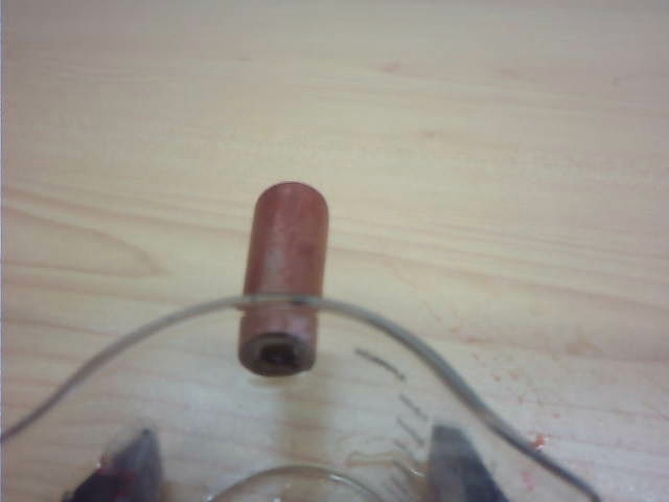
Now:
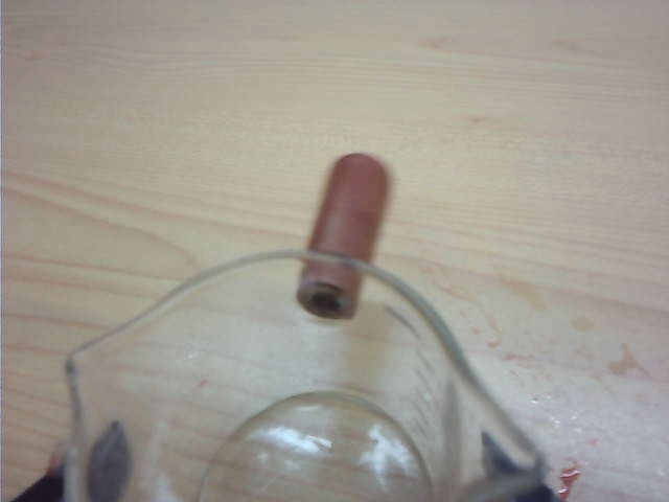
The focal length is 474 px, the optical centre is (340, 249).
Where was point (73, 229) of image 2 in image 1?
[17, 229]
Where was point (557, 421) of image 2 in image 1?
[520, 399]
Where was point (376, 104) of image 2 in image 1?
[335, 118]
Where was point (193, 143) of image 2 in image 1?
[149, 150]
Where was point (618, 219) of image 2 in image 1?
[564, 218]
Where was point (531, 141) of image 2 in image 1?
[481, 152]
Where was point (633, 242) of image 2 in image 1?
[580, 237]
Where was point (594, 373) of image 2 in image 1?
[551, 353]
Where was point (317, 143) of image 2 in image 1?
[276, 151]
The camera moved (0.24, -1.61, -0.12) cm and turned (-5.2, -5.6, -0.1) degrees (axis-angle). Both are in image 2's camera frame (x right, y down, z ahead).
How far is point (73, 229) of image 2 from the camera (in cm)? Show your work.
In image 1: (17, 229)
Lens distortion: small
Without the rotation = (17, 229) rotated by (5.2, 5.6, 0.1) degrees = (79, 188)
Shift in y = 188 - 229 = -41 px
Pixels from centre = 188 - 249 = -61 px
Depth = (focal length * move down - pixels from centre * move ahead) / shift = (474 * (-1.61) - (-61) * (-0.12)) / (-41) = (-763.14 - 7.32) / (-41) = -770.46 / (-41) = 18.8 cm
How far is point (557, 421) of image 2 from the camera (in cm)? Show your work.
In image 1: (520, 399)
Lens distortion: small
Without the rotation = (520, 399) rotated by (5.2, 5.6, 0.1) degrees = (570, 359)
Shift in y = 359 - 421 = -62 px
Pixels from centre = 359 - 249 = 110 px
Depth = (focal length * move down - pixels from centre * move ahead) / shift = (474 * (-1.61) - 110 * (-0.12)) / (-62) = (-763.14 - (-13.2)) / (-62) = -749.94 / (-62) = 12.1 cm
